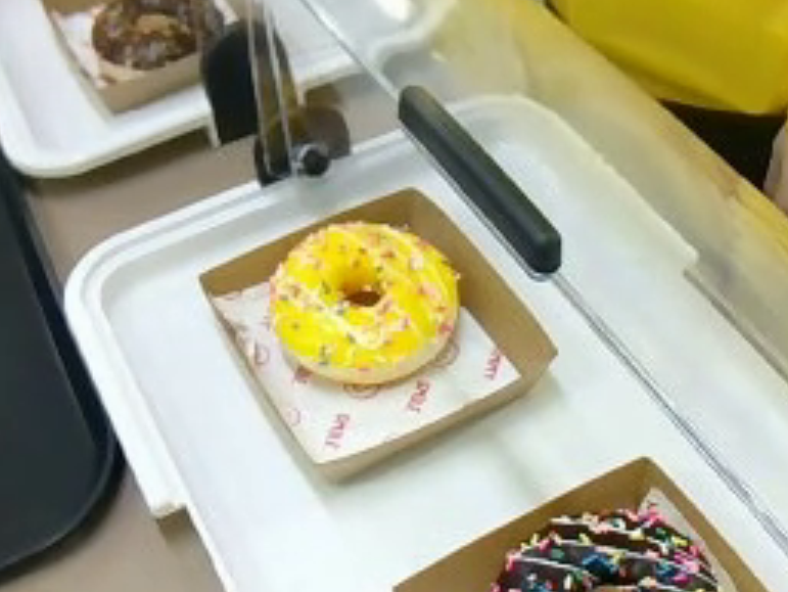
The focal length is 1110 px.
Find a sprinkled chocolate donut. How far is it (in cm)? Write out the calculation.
Position in the image: (160, 26)
Edge pixels: (97, 48), (211, 5)
Size in pixels = √((211 − 97)² + (48 − 5)²) = 122 px
True size ≈ 8.5 cm
Depth = focal length × true size ÷ size in pixels = 1110 × 8.5 ÷ 122 = 77.3 cm
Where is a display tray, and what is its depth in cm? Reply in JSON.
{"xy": [311, 550], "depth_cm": 48.5}
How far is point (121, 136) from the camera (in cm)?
66.5
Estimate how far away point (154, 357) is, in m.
0.56
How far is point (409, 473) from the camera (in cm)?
51.0
